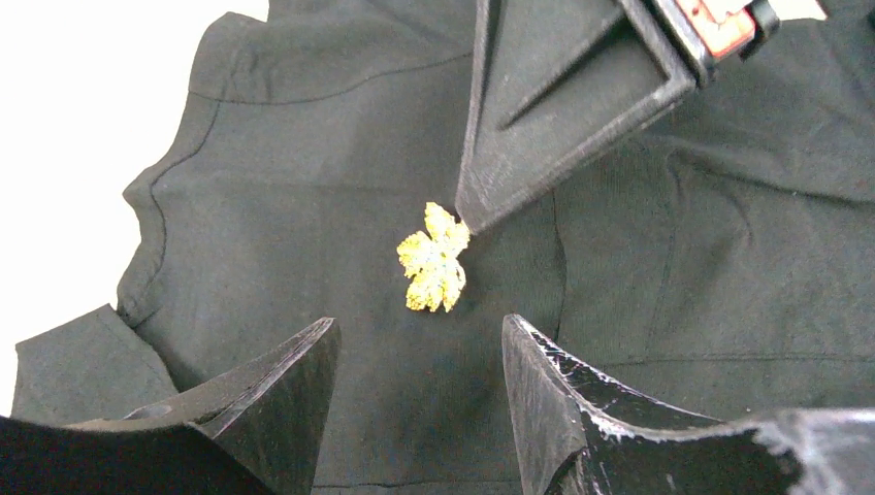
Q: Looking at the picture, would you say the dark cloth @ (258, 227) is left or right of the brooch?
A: left
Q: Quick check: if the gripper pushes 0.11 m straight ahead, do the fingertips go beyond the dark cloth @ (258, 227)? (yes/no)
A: yes
